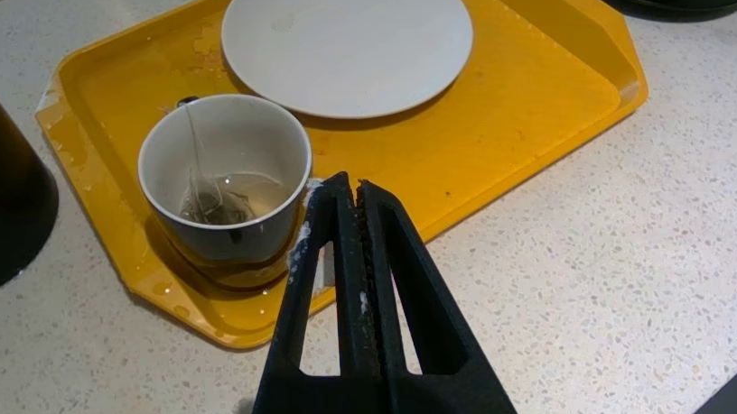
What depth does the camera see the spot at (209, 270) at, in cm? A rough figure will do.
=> ~32 cm
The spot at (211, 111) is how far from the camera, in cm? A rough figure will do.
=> ~32 cm
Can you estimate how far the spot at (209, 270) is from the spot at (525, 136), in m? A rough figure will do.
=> ~0.26 m
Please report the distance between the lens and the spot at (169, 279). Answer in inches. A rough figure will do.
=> ~13 in
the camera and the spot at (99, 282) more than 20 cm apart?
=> Yes
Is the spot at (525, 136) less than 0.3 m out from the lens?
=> No
